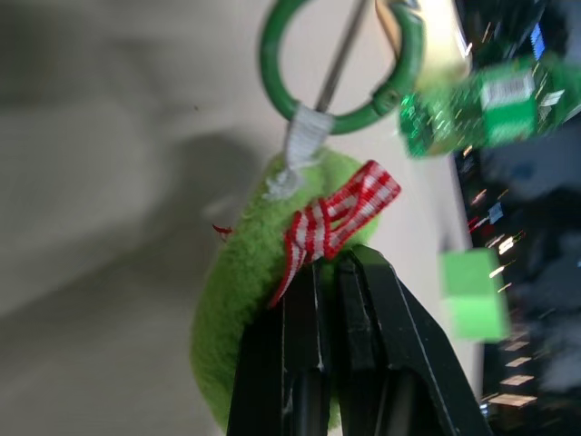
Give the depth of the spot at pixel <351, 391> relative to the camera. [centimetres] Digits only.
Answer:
6.1
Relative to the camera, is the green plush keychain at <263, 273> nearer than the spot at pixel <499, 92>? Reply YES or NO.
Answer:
YES
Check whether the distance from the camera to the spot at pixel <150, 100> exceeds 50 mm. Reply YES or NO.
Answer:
YES
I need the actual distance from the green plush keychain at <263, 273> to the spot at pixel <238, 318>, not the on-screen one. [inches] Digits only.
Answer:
0.4
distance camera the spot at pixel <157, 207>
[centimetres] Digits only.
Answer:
9.3
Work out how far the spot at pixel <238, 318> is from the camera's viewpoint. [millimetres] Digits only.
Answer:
67
